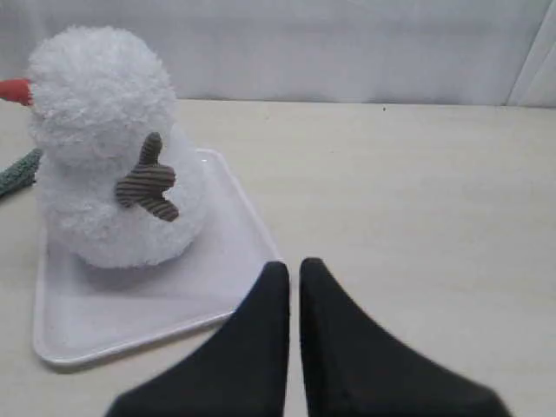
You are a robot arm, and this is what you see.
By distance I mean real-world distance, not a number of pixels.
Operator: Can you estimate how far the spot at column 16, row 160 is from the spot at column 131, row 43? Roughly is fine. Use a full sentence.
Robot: The direct distance between the spot at column 131, row 43 and the spot at column 16, row 160 works out to 30cm.
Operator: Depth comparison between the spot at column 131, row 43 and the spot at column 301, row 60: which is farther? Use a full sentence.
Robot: Of the spot at column 131, row 43 and the spot at column 301, row 60, the camera is farther from the spot at column 301, row 60.
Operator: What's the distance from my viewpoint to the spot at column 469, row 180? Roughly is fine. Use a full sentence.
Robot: The camera sees the spot at column 469, row 180 at a depth of 52cm.
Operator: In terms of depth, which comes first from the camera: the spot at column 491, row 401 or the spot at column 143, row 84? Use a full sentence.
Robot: Of the spot at column 143, row 84 and the spot at column 491, row 401, the one nearer the lens is the spot at column 491, row 401.
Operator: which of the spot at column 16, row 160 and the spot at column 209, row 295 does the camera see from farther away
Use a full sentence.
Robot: Between the spot at column 16, row 160 and the spot at column 209, row 295, the object deeper in the scene is the spot at column 16, row 160.
